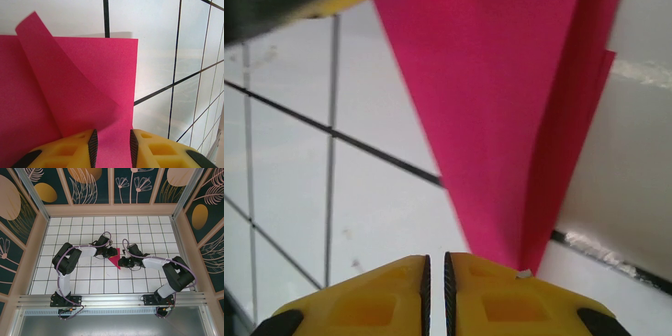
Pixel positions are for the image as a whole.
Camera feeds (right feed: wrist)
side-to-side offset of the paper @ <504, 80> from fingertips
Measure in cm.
right 2.1
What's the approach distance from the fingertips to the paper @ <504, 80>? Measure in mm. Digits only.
41
